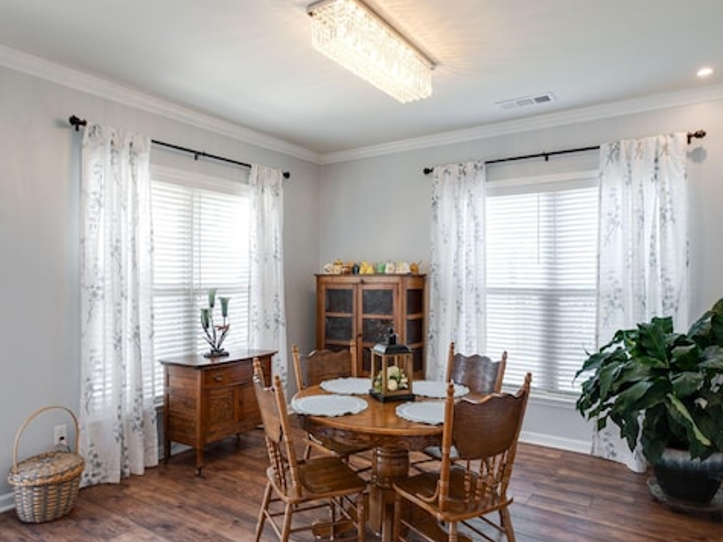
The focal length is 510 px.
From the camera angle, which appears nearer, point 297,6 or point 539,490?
point 297,6

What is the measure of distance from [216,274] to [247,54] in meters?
2.07

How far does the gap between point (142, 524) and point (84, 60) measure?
9.51ft

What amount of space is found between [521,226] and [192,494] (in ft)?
11.2

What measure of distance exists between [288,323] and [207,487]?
6.89ft

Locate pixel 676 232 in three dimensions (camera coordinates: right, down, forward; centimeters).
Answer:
(233, -29, 393)

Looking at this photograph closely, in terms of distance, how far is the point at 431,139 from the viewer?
5.06 meters

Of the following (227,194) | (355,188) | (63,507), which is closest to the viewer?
(63,507)

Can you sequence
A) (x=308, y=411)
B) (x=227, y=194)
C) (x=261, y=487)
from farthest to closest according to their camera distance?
(x=227, y=194) → (x=261, y=487) → (x=308, y=411)

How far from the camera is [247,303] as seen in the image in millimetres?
4843

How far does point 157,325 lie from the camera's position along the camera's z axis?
4.03 metres

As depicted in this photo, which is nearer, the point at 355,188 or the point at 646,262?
the point at 646,262

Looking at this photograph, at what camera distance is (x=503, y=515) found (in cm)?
236

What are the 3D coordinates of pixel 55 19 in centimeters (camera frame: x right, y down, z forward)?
(-166, -136, 266)

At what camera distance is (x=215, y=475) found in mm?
3666

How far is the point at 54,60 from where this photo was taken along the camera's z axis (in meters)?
3.17

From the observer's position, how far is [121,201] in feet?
11.8

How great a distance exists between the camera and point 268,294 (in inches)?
193

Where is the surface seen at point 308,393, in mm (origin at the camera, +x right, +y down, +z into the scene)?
(-317, 720, 2984)

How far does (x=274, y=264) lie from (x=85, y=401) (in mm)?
2103

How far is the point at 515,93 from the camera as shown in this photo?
394 centimetres

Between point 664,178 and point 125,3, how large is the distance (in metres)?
3.81

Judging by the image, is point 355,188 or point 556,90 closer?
point 556,90
